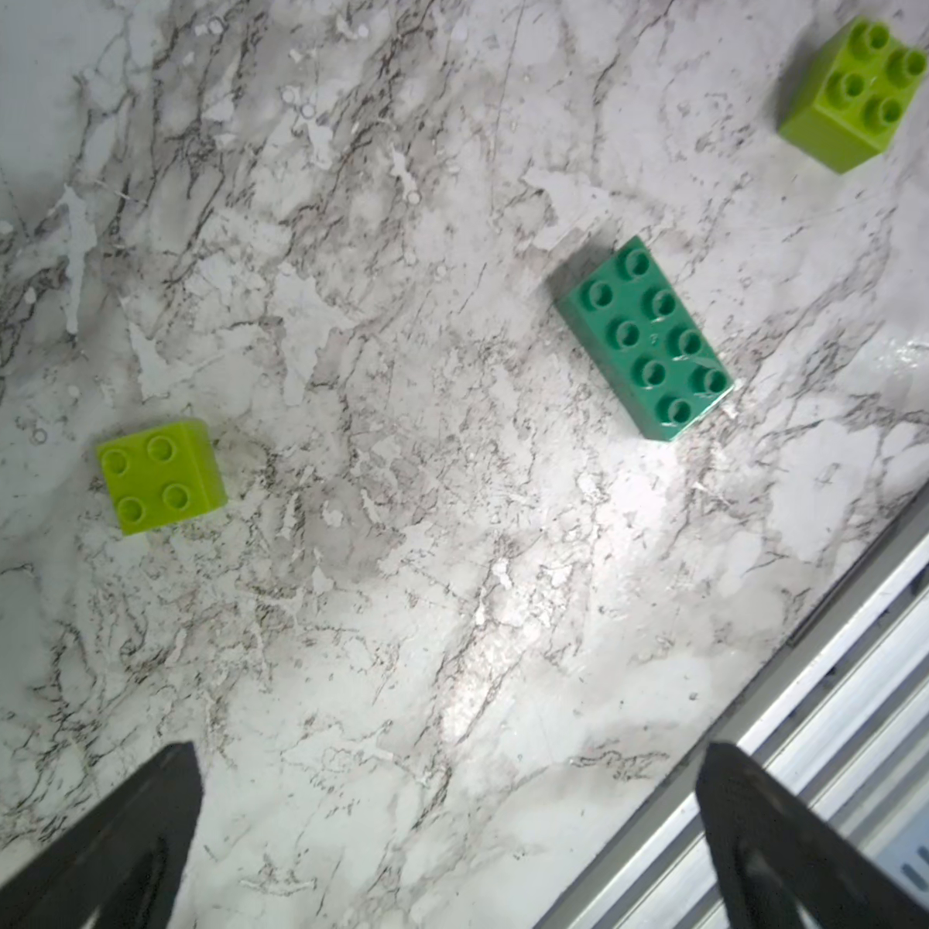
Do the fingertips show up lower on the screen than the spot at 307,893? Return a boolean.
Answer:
False
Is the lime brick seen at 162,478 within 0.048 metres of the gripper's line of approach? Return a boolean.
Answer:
False
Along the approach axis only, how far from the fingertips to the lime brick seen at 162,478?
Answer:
Around 94 millimetres
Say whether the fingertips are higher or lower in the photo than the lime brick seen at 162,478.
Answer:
Lower
